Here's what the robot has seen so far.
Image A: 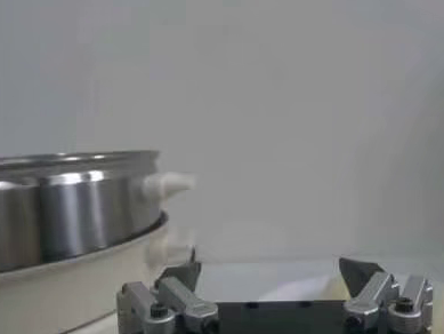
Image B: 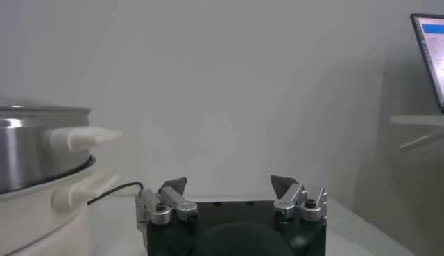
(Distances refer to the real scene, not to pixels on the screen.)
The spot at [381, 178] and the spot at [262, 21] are 54cm apart.
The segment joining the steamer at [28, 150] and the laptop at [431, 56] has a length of 75cm.
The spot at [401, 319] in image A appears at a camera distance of 14cm.
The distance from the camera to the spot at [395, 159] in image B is 64cm.
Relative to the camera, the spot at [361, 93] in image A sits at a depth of 67cm.
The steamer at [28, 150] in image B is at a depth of 21cm.
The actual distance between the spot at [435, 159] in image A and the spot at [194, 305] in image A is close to 67cm.
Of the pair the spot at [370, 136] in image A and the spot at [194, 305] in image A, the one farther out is the spot at [370, 136] in image A.
